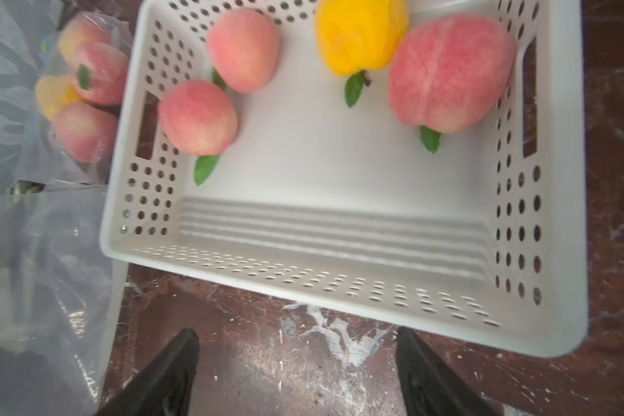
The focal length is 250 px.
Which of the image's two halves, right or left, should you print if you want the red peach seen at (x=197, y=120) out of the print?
Right.
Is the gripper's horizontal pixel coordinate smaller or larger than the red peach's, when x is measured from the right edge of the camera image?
Smaller.
